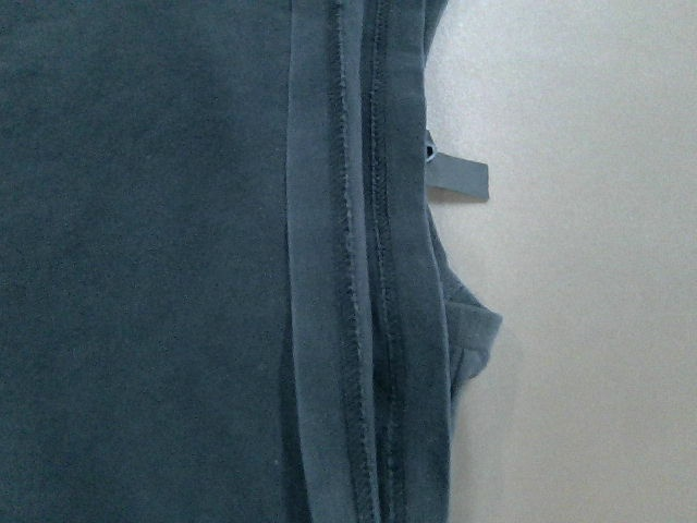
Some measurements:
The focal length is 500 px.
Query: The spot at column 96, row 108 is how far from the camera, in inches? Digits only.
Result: 7.6
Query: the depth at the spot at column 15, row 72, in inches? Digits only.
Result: 7.5
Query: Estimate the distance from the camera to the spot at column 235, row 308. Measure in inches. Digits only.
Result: 7.0
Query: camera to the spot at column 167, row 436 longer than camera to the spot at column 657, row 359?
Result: No.
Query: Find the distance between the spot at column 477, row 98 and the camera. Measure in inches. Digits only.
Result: 8.5
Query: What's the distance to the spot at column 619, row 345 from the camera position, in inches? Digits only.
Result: 8.1
